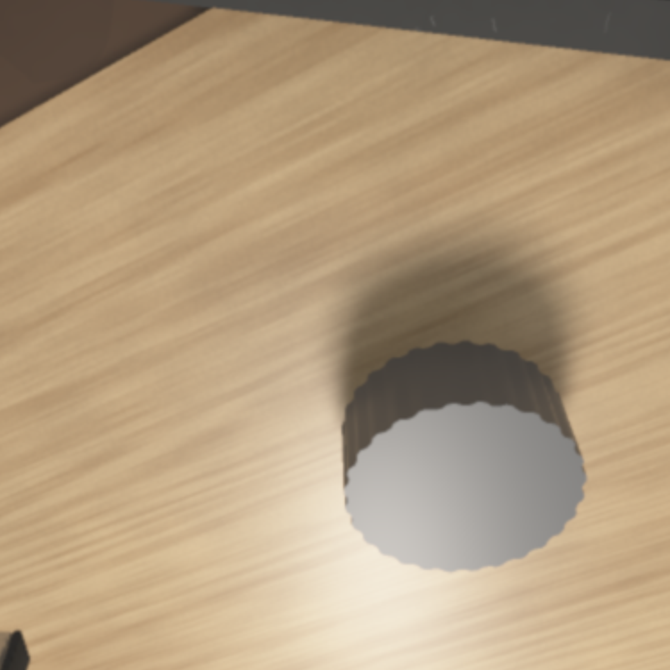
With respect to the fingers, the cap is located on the right.
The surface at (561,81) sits 0.088 m from the gripper's fingertips.
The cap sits 0.148 m from the camera.
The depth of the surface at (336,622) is 0.204 m.
